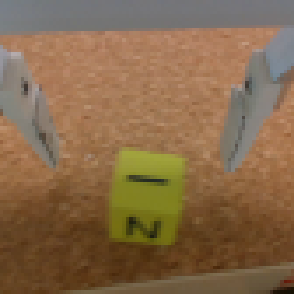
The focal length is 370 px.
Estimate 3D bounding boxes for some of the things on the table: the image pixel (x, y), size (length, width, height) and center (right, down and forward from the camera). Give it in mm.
1. yellow cube: [145, 201], [53, 34, 36], [1, 20, 195] mm

